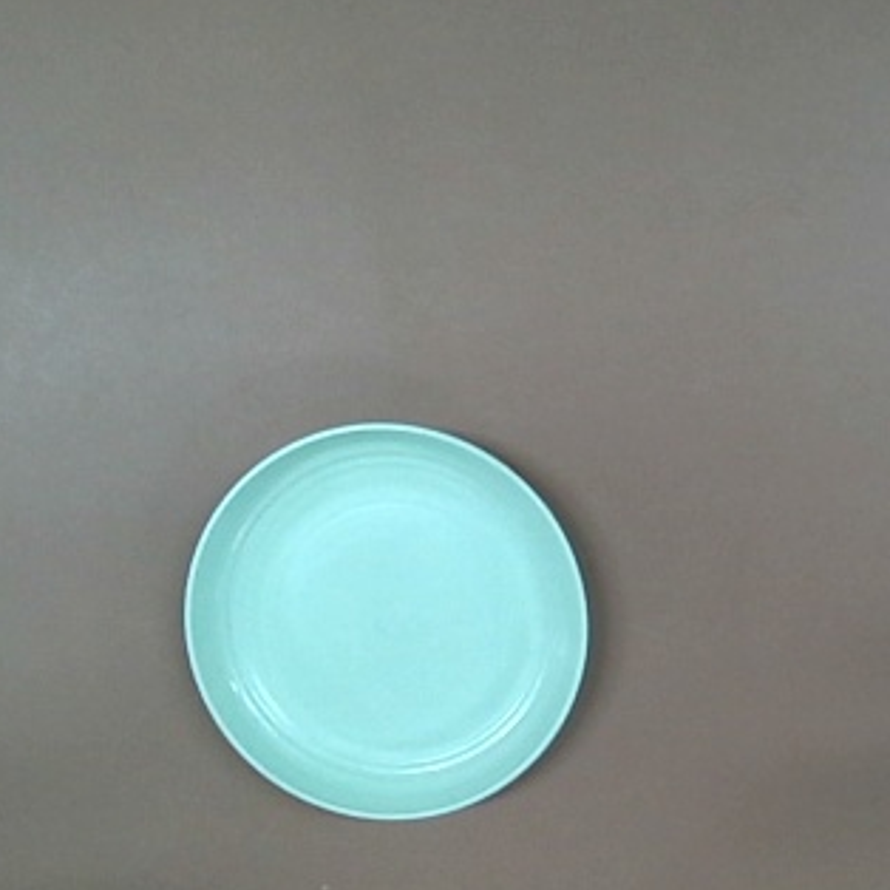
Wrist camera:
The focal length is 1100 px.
is the green plate thinner than 100mm across
Answer: No.
Compute the depth of the green plate in camera coordinates. Tell me briefly.
Answer: 559mm or so.
